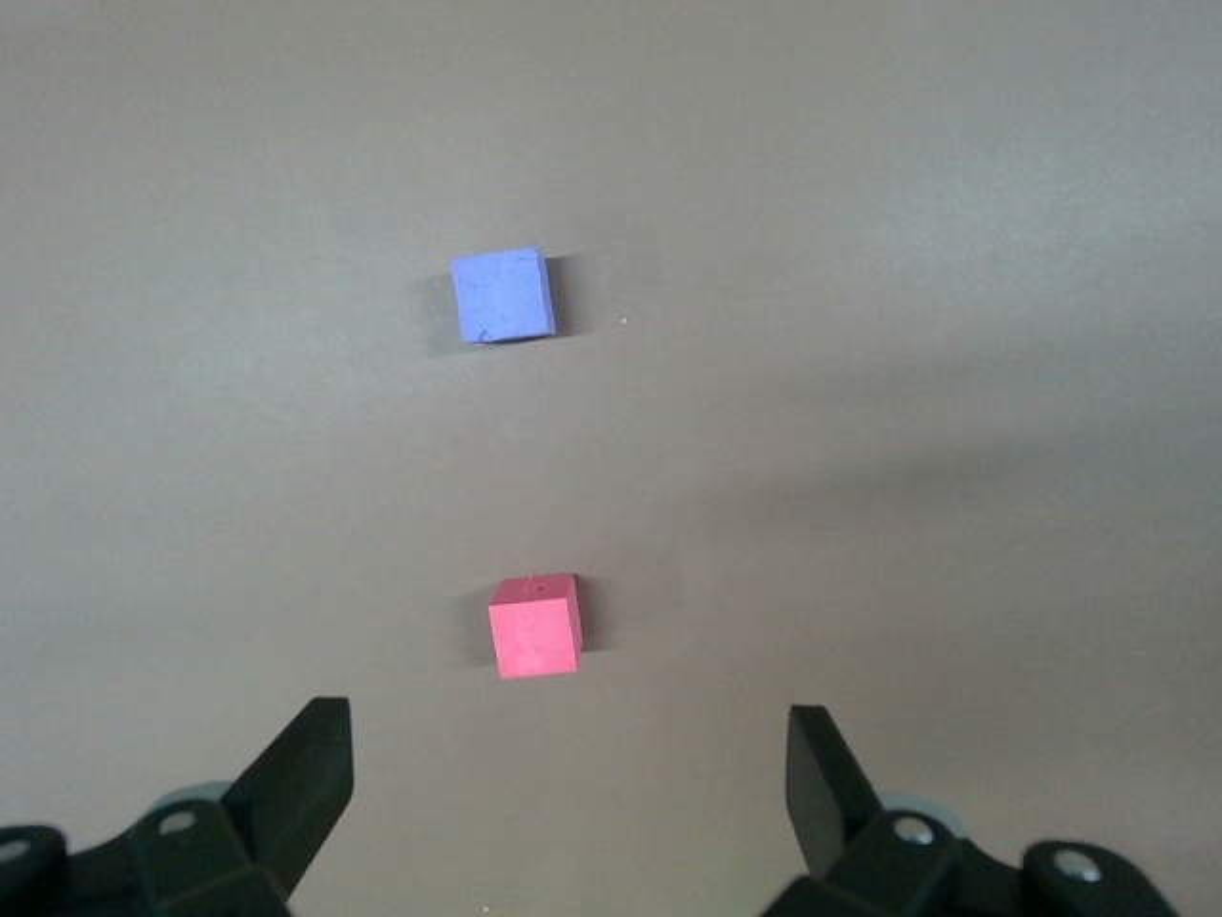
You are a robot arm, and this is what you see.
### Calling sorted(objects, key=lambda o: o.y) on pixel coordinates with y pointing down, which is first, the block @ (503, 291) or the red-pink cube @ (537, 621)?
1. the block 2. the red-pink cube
1

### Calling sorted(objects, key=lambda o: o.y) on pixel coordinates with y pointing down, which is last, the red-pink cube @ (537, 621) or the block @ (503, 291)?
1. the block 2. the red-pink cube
2

